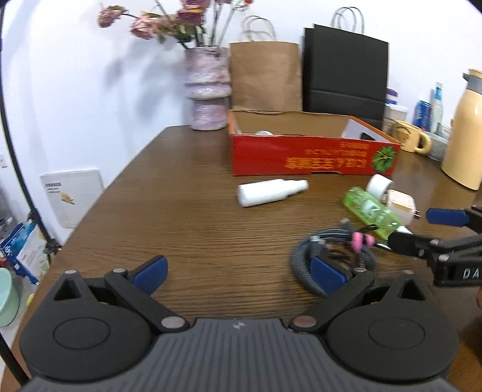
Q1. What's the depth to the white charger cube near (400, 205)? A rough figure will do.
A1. ~24 cm

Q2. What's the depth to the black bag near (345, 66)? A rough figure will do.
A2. ~50 cm

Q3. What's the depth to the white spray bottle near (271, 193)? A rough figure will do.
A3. ~29 cm

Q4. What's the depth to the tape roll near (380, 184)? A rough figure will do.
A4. ~27 cm

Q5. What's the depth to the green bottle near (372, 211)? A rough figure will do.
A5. ~24 cm

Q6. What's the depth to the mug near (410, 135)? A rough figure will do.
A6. ~51 cm

